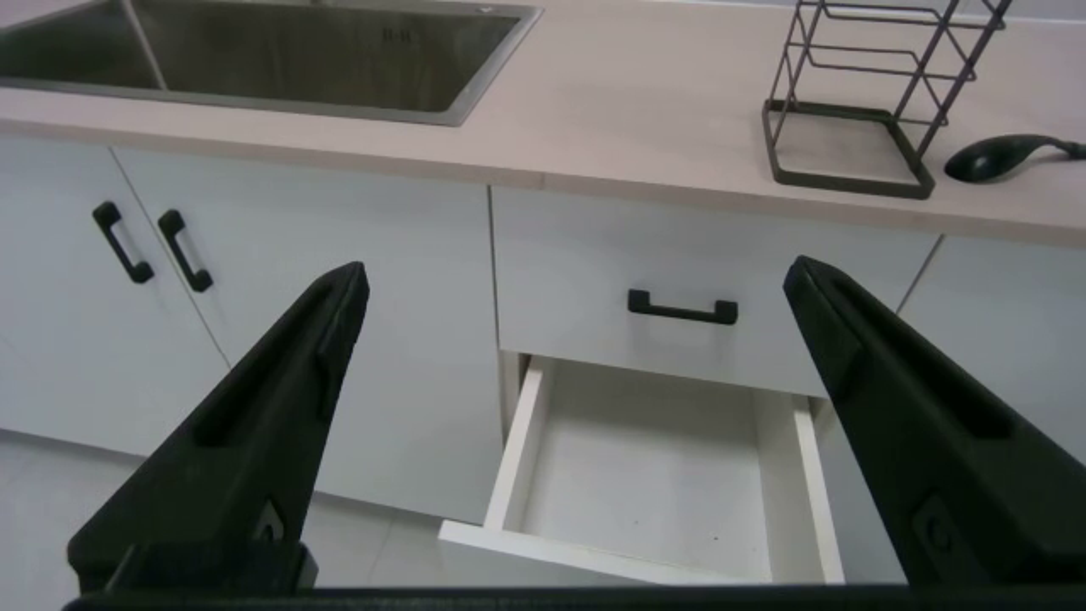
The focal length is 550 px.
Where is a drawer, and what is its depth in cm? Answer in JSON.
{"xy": [662, 489], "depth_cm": 70.3}
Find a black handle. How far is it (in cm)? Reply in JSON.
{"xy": [172, 223], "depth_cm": 58.1}
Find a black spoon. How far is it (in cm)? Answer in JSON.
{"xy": [990, 158], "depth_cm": 44.9}
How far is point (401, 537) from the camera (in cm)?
99.0
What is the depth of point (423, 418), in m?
0.74
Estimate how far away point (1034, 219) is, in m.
0.41
